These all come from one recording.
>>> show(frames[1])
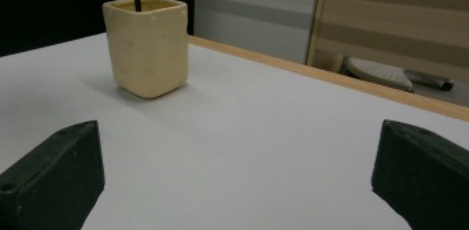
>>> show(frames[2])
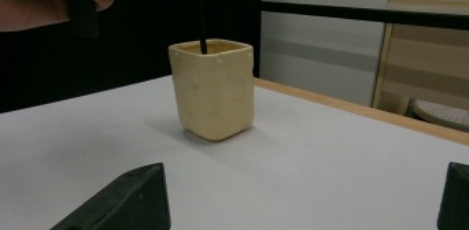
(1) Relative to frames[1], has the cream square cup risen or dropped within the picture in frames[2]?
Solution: Dropped.
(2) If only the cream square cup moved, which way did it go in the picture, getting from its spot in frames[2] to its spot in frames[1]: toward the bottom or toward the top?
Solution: Toward the top.
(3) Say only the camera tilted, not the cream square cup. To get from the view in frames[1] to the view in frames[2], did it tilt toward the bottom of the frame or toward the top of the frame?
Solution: Toward the top of the frame.
